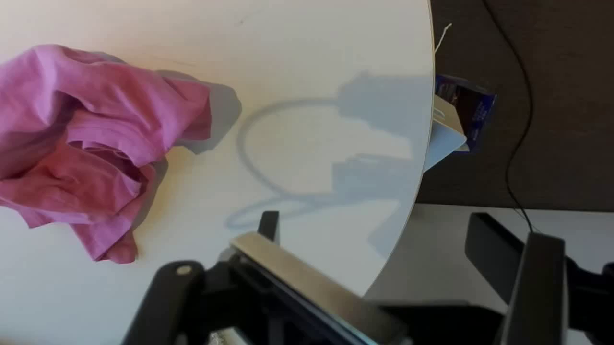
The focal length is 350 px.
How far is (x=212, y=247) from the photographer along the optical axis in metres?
0.42

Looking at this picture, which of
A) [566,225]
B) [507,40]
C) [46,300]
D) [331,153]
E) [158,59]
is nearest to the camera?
[158,59]

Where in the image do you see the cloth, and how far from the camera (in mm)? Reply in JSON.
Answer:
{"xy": [96, 129], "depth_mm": 277}

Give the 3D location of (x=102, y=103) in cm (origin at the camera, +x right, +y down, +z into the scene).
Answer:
(-15.3, -5.2, 26.1)

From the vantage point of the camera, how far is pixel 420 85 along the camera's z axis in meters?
0.35

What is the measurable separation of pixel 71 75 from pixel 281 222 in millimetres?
248

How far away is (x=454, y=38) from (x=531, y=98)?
1.357ft

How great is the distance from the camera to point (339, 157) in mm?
378

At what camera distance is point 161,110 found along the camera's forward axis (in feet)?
0.88

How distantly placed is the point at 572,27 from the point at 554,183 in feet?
2.17

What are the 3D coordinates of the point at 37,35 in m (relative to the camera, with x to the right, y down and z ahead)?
(-0.227, -0.116, 0.295)

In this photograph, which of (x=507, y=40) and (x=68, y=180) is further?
(x=507, y=40)

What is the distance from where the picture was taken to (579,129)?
56.20 inches

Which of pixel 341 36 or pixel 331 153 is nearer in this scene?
pixel 341 36

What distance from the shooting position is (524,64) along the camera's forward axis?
1.29 m

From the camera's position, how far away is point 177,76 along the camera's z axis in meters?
0.32

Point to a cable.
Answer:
(530, 97)

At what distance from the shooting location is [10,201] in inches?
12.53

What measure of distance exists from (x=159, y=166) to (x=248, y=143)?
97mm
